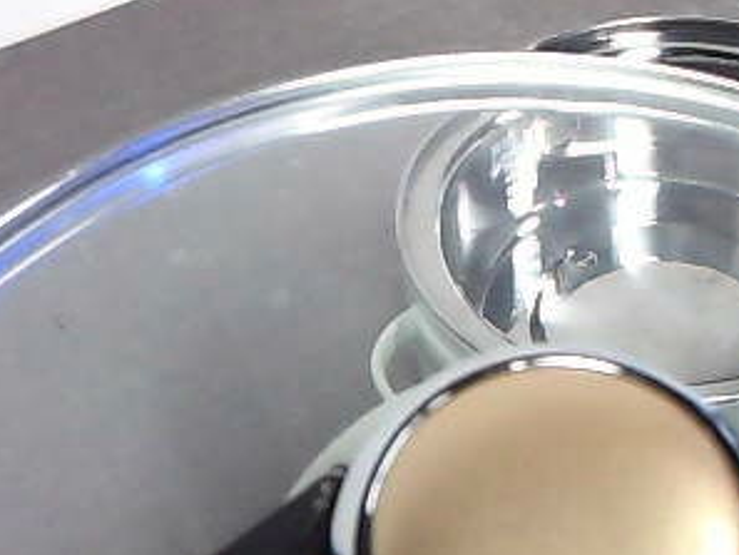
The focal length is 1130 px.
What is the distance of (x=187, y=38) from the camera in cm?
84.5

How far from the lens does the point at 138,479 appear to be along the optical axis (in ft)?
1.885

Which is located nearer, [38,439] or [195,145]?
[195,145]

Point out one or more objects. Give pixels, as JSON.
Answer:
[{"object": "glass lid", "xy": [68, 347]}]

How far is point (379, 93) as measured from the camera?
0.210 meters

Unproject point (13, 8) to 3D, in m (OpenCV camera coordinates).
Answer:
(-0.250, -0.192, 0.862)

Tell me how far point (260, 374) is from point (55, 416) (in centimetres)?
9.6

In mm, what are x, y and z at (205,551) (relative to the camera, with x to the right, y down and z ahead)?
(-79, 135, 578)

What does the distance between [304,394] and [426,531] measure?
484 mm

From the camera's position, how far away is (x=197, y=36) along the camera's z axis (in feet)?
2.774

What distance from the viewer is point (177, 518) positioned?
1.893 ft

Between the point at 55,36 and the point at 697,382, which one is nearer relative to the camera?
the point at 697,382

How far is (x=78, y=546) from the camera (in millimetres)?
564

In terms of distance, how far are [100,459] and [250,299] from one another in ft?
0.338

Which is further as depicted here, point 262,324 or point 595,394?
point 262,324

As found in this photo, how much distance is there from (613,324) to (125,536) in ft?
0.867

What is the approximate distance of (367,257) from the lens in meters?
0.568

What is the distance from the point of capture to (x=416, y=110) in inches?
8.19
